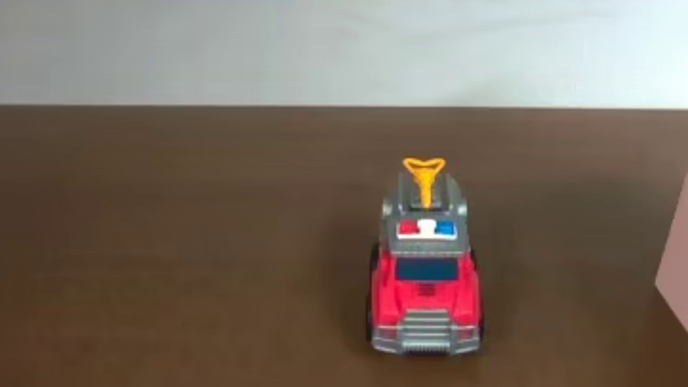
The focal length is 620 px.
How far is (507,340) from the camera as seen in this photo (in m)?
0.342

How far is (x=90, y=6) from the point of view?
0.622m

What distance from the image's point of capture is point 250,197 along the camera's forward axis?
1.625 feet

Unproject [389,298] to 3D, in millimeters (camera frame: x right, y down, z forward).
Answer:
(25, 56, 327)

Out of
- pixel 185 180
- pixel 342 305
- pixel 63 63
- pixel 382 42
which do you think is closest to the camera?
pixel 342 305

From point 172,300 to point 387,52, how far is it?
0.332m

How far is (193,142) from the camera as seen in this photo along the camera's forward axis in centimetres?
58.6

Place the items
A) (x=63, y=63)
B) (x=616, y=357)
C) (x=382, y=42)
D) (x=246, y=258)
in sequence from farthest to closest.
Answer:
1. (x=63, y=63)
2. (x=382, y=42)
3. (x=246, y=258)
4. (x=616, y=357)

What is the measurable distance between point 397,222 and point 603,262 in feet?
0.533

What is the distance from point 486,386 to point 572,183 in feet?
0.755

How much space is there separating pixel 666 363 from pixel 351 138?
338mm

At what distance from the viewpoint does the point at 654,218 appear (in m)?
0.436

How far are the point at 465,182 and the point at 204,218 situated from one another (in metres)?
0.204

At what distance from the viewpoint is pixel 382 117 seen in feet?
2.010

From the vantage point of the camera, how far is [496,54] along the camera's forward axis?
596mm

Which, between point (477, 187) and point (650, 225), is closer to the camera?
point (650, 225)

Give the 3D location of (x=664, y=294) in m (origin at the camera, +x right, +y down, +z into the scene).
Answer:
(0.198, 0.062, 0.364)

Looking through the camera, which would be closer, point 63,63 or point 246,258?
point 246,258

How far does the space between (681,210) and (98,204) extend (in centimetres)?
41.4

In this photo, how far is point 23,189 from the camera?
523mm

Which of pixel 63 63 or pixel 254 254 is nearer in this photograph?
pixel 254 254

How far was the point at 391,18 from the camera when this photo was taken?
0.591 m

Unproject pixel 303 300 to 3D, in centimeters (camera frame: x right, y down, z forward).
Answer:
(-2.4, 6.6, 38.4)
